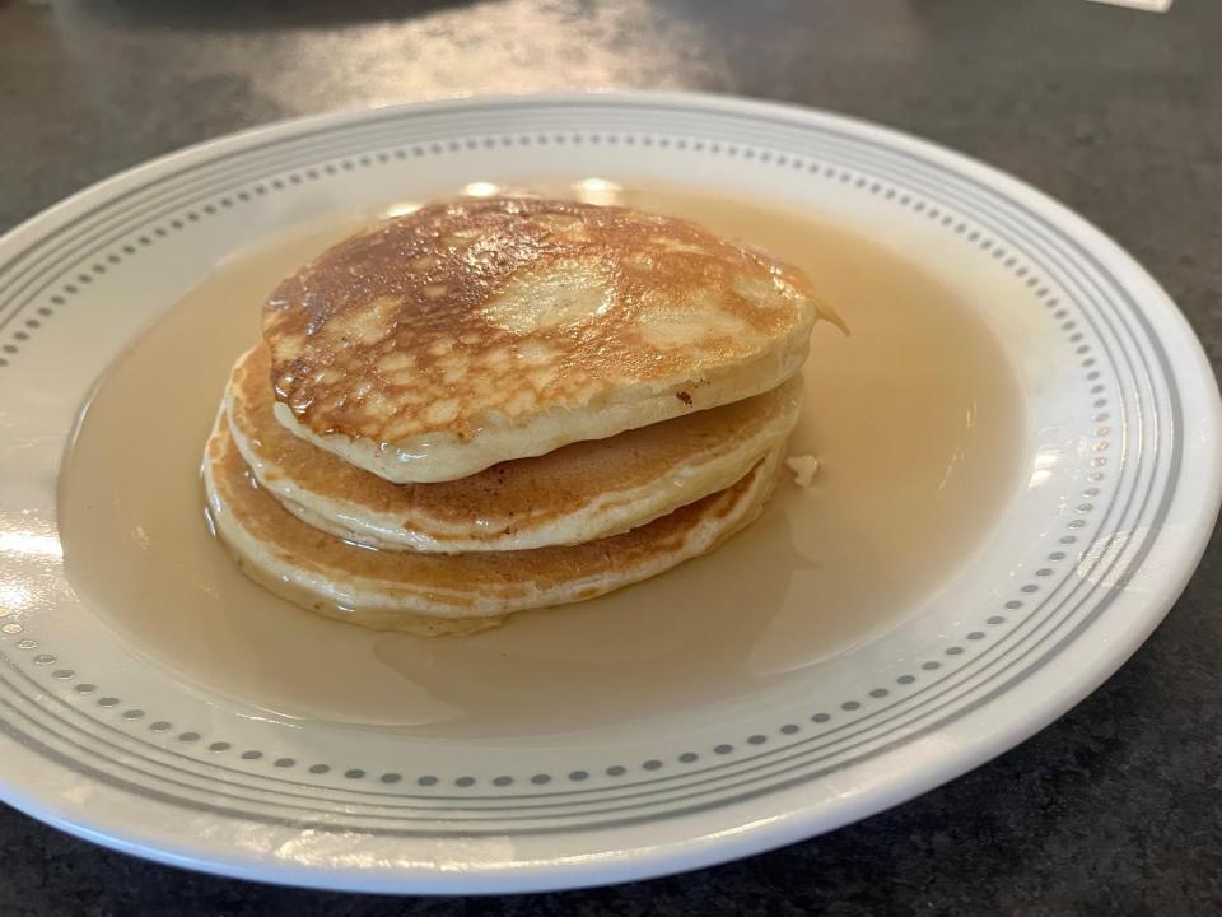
The top pancake at (523,333) is at a depth of 31 cm.
The vector from the pancake stack at (504,413) to the point at (97,757) has a length of 9 cm.
Between the bottom pancake at (453,576) and the point at (97,757), the one lying at greater depth is the bottom pancake at (453,576).
The vector from the bottom pancake at (453,576) to the top pancake at (523,333) has a length of 5 cm.
The camera depth at the middle pancake at (511,487) is 31 cm.
Of the two, the pancake stack and the point at (801,205), the one nearest the camera is the pancake stack.
